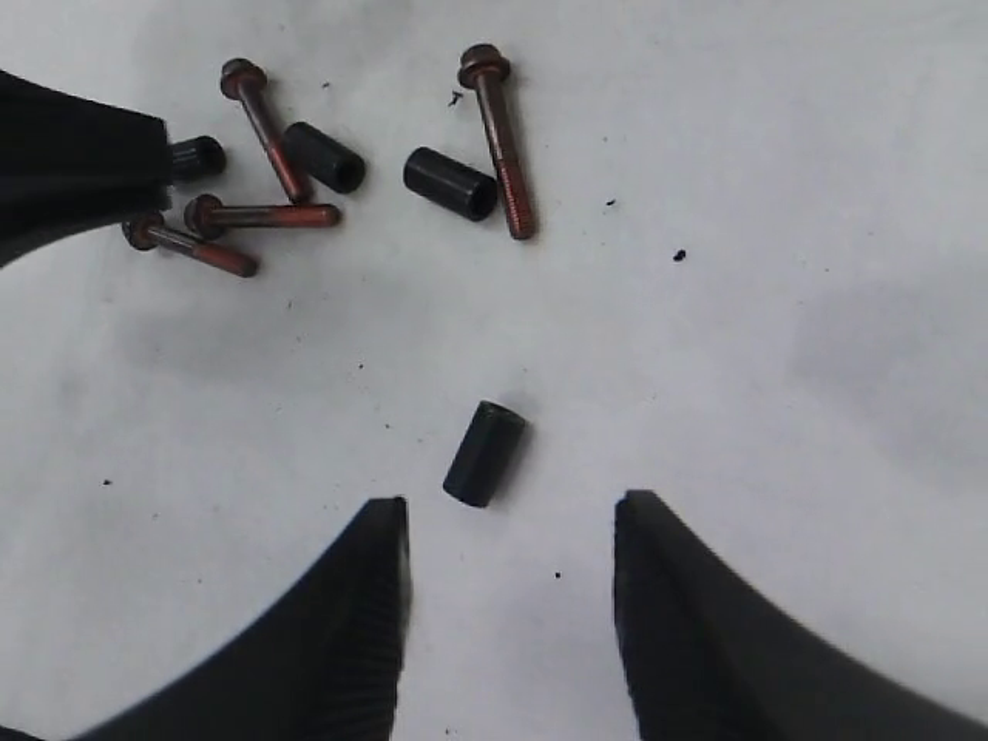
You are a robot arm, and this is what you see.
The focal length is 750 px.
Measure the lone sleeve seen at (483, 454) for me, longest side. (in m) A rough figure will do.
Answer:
0.04 m
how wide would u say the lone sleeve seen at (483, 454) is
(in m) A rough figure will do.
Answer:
0.02 m
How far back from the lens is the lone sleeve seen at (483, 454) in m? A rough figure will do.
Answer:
0.26 m
